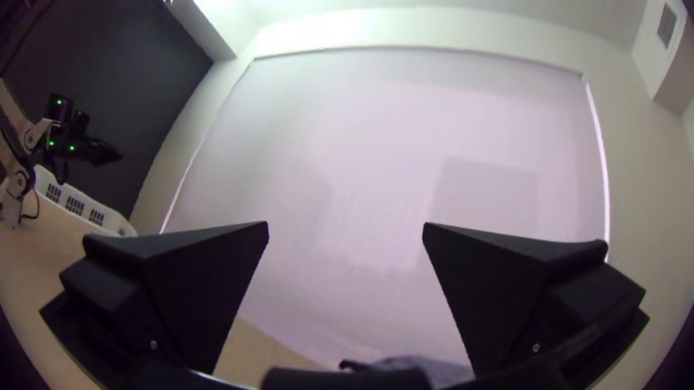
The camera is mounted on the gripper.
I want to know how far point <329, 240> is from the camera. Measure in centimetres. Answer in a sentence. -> The camera sees point <329, 240> at a depth of 76.6 cm.
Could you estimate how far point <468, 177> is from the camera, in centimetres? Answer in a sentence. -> Relative to the camera, point <468, 177> sits at a depth of 71.9 cm.
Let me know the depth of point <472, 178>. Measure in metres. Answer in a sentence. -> The camera is separated from point <472, 178> by 0.713 m.
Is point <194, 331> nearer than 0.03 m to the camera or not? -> No
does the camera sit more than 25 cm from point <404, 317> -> Yes
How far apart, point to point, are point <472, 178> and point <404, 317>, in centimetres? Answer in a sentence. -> Point <472, 178> and point <404, 317> are 46.7 cm apart.
